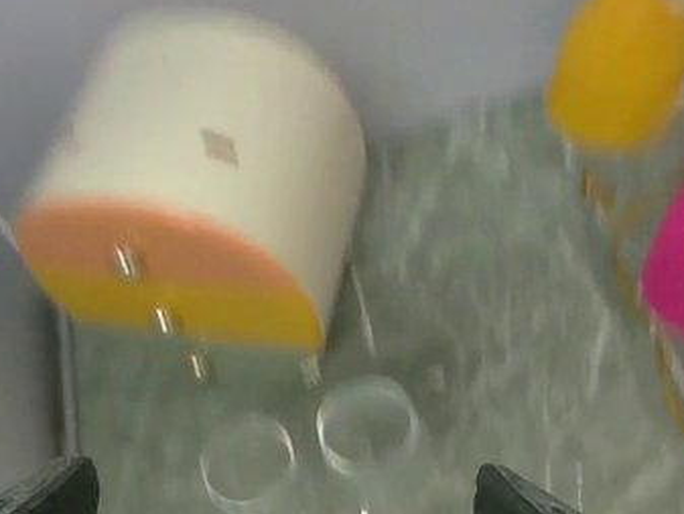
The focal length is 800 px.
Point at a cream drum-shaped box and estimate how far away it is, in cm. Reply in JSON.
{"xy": [191, 210], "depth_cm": 48.9}
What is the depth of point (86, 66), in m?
0.66
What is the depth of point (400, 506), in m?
0.63
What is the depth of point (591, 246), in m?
0.69
